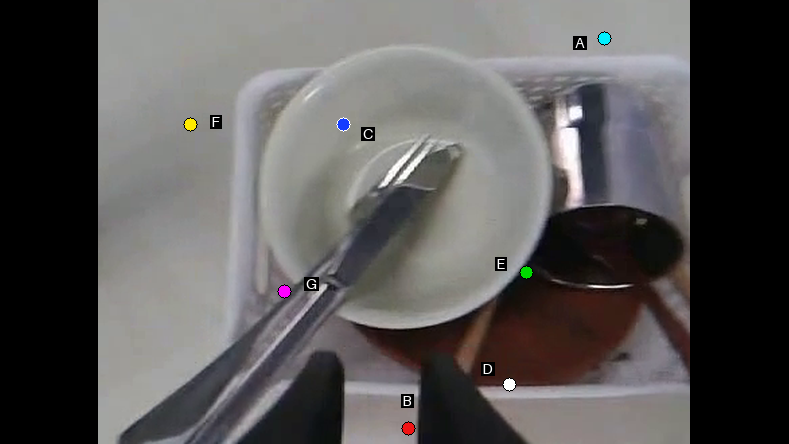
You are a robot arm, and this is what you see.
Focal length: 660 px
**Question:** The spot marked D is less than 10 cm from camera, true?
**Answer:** no

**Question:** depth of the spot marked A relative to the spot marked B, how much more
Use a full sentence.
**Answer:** In this image, the spot marked A is behind the spot marked B by roughly 8.1 cm.

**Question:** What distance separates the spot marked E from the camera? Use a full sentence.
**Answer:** Along the camera's viewing axis, the spot marked E is 31.6 cm out.

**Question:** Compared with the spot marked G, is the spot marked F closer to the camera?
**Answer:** no

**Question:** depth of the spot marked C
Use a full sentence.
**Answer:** The spot marked C lies at roughly 31.6 cm from the camera.

